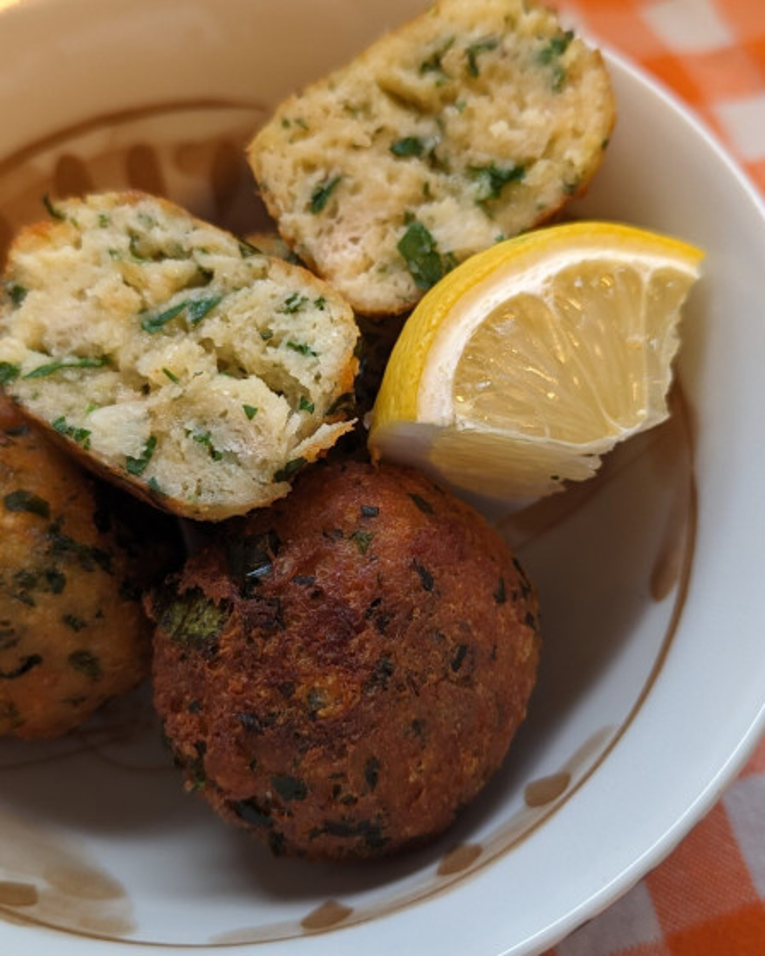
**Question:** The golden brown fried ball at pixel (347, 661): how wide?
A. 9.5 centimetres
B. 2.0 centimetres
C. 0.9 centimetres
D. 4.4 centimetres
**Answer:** D

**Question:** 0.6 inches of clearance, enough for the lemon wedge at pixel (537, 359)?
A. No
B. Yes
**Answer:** A

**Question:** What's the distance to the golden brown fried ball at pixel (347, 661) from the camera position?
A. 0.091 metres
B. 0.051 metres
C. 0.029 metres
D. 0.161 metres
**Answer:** D

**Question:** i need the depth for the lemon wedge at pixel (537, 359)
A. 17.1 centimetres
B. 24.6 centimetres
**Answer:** A

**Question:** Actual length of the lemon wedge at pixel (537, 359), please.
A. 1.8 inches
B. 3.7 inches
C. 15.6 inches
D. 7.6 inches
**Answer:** A

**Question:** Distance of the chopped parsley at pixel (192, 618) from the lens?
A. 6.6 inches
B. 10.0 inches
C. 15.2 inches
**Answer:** A

